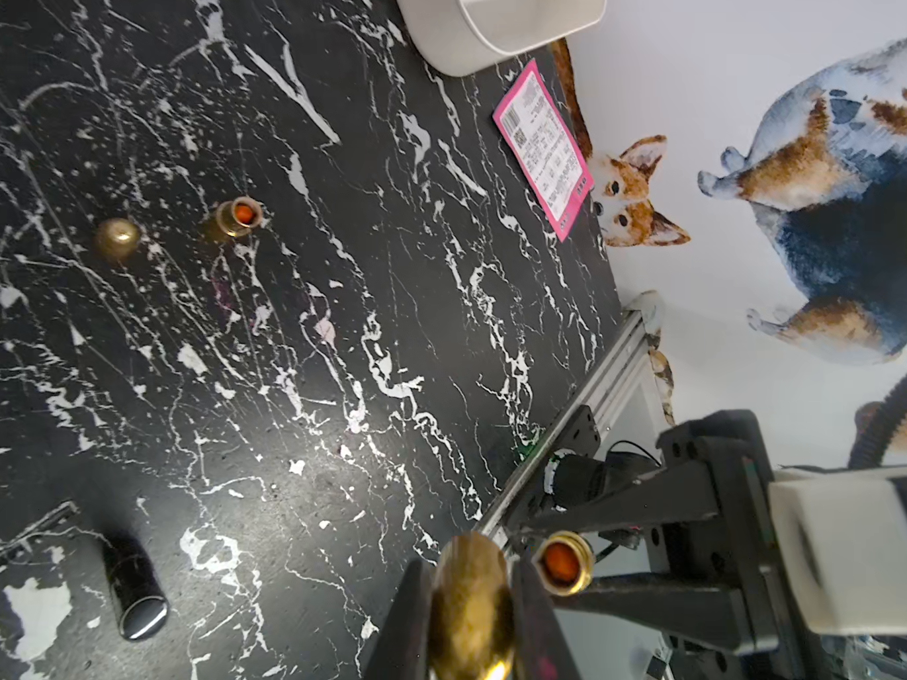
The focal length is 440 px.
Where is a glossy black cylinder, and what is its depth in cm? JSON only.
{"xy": [133, 587], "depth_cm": 21.6}
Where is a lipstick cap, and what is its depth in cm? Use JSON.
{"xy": [471, 625], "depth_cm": 7.7}
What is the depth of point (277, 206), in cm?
32.0
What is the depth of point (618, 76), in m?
0.559
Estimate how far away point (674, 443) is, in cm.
21.4
